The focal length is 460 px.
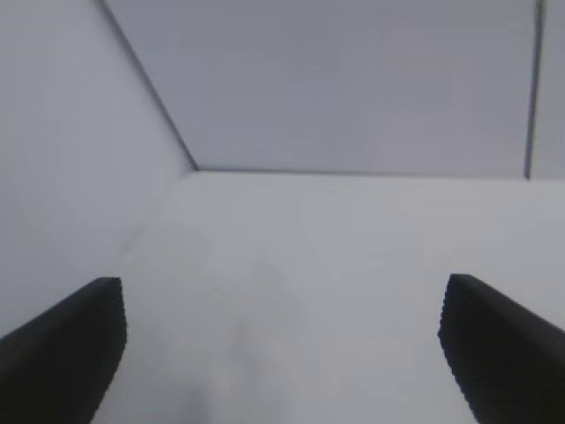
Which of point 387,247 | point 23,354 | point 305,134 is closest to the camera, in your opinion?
point 23,354

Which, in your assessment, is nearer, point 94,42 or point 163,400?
point 163,400

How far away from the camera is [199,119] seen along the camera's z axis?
0.597 metres

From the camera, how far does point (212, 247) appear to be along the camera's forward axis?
0.526 meters

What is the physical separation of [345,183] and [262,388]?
27.9 centimetres

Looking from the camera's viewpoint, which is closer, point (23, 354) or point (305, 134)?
point (23, 354)

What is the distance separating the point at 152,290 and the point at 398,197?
0.294m

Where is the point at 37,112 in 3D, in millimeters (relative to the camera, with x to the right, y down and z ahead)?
(-256, -90, 469)

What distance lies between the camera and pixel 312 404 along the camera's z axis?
0.350 meters

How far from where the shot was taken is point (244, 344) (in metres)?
0.408

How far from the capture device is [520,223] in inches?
17.96

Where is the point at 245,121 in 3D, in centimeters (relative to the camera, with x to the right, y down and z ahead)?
(-5.3, -9.9, 57.3)

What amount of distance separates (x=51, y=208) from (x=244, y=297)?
0.754 ft

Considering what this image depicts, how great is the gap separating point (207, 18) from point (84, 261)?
30.6cm

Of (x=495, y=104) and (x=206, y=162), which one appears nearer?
(x=495, y=104)

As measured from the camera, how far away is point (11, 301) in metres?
0.453

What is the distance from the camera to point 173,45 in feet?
1.733

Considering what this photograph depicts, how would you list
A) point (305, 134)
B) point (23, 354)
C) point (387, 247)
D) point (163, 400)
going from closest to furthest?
1. point (23, 354)
2. point (163, 400)
3. point (387, 247)
4. point (305, 134)

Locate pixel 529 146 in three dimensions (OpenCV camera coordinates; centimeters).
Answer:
(24.7, -5.6, 47.0)

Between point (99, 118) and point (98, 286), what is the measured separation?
484mm

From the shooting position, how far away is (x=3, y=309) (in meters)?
0.446

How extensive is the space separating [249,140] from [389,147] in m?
0.181

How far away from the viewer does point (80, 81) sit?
1.696 feet
